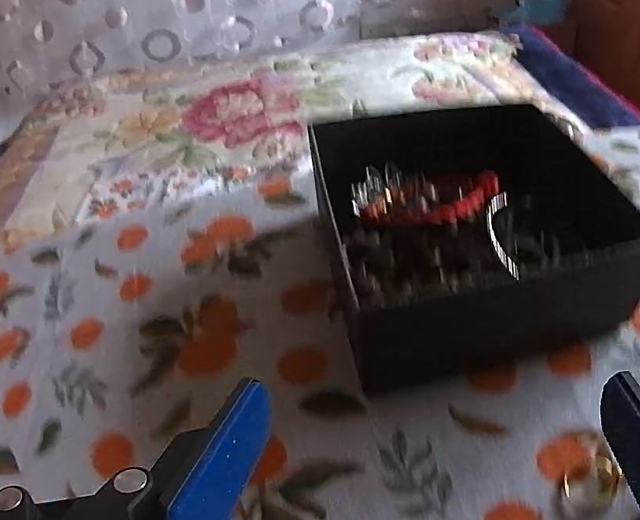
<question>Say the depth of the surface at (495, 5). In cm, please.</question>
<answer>~186.7 cm</answer>
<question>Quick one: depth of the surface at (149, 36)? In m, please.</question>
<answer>~1.724 m</answer>
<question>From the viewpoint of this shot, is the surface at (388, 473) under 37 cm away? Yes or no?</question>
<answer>yes</answer>
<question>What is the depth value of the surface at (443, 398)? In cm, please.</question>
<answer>~18.1 cm</answer>
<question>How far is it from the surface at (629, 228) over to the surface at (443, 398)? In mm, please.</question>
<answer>~108 mm</answer>
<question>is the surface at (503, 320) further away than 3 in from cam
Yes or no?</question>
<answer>yes</answer>
